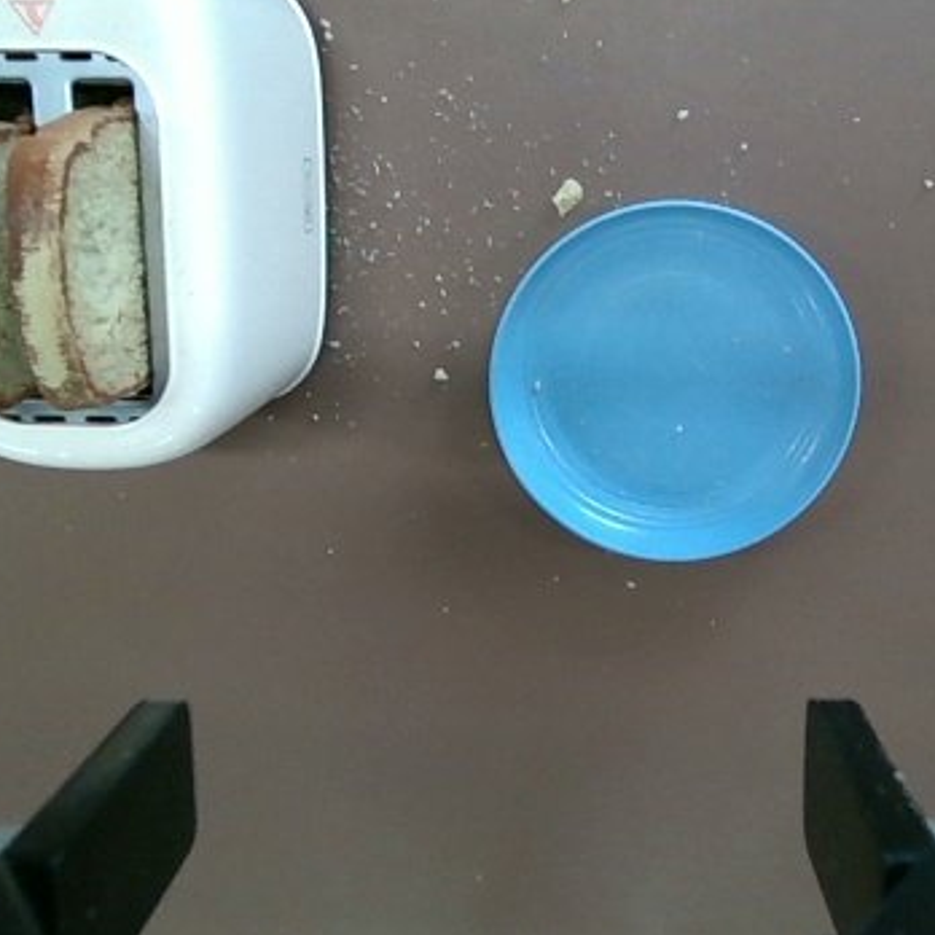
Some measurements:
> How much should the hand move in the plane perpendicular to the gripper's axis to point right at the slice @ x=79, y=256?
left: 16.0 centimeters and up: 7.0 centimeters
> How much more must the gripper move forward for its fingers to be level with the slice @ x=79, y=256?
around 20.3 centimeters
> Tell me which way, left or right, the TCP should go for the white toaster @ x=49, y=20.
left
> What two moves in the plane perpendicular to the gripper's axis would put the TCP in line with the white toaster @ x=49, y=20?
left: 19.0 centimeters and up: 16.0 centimeters
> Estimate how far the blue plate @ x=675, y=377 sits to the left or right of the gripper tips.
right: 6.9 centimeters
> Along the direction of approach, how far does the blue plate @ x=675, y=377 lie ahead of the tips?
around 41.1 centimeters
